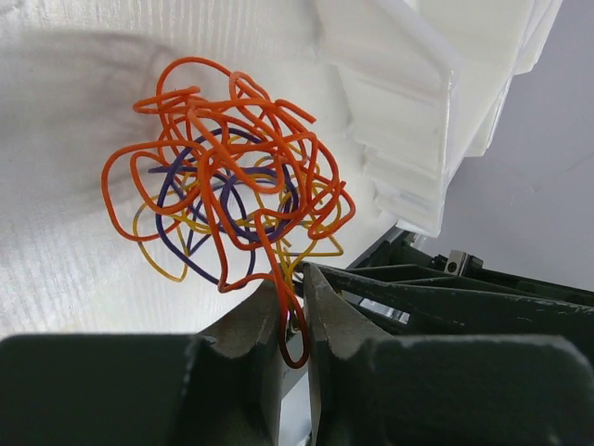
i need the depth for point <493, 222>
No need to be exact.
33 in.
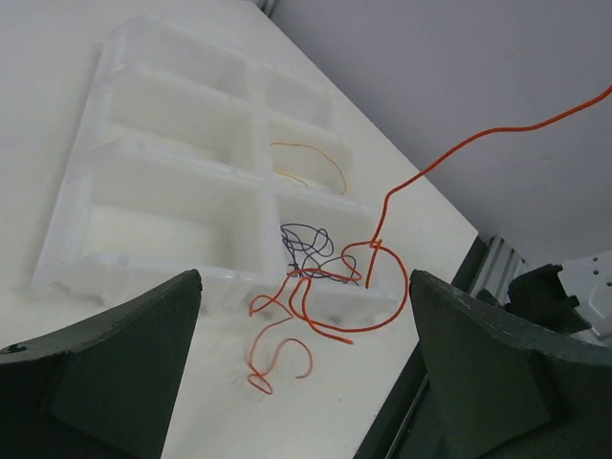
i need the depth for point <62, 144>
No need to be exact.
15 in.
